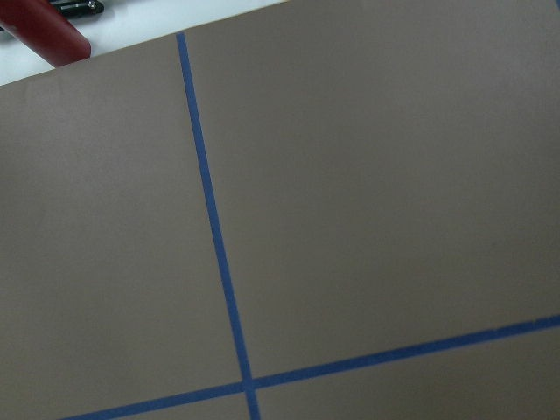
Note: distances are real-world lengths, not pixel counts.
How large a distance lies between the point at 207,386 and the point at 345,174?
249 millimetres

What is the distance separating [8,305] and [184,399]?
22.2 cm

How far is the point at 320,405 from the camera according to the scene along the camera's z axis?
0.379m

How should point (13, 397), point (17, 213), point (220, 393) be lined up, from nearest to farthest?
point (220, 393), point (13, 397), point (17, 213)

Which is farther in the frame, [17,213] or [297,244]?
[17,213]

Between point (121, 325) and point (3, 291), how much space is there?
5.76 inches

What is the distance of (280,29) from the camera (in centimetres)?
45.3

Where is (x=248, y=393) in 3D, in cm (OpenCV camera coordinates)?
(-3.1, 17.3, 39.0)

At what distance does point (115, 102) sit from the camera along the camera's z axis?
1.534ft

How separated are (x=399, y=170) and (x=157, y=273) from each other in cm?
26.9

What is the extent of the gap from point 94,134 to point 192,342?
0.847 ft

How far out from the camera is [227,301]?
0.408 meters

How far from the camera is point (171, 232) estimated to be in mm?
429

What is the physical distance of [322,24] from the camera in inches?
17.60

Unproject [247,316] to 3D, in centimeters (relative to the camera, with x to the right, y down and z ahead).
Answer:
(-3.3, 10.3, 40.2)

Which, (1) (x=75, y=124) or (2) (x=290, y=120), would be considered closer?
(2) (x=290, y=120)

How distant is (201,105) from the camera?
451mm

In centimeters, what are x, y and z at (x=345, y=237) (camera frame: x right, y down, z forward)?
(6.4, 2.5, 40.2)

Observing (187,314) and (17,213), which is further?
(17,213)

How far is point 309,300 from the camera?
0.396 metres

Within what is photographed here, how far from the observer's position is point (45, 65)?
23.02 inches

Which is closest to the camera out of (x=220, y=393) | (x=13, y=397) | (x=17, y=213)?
(x=220, y=393)

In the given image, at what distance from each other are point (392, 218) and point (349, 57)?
0.179 meters
